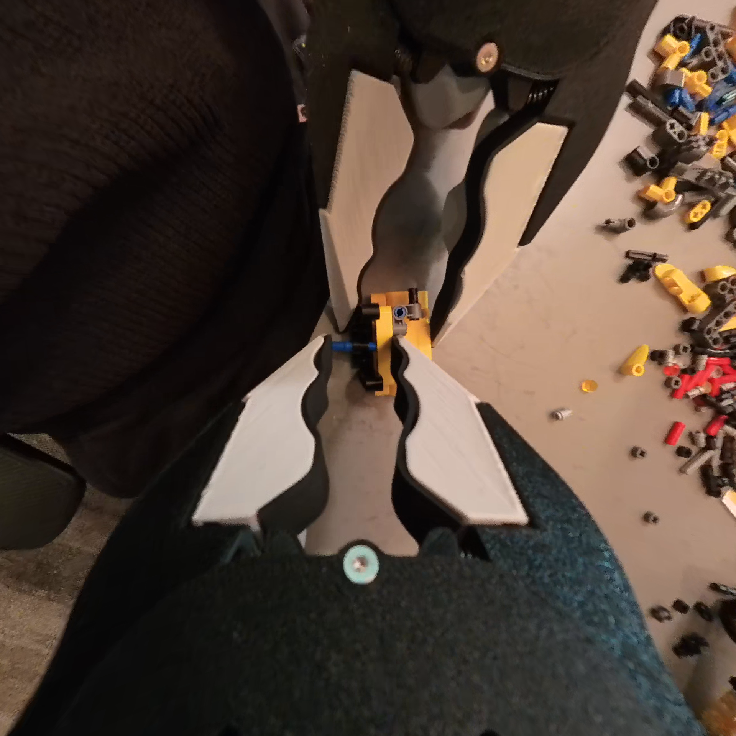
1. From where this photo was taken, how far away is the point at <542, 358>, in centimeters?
The point at <542, 358> sits about 18.7 centimeters away.
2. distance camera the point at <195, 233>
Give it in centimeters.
It's roughly 15.0 centimeters from the lens.
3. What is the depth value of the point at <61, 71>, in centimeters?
That's 10.6 centimeters.
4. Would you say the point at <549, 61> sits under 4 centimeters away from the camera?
Nope
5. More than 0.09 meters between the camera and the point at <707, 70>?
Yep
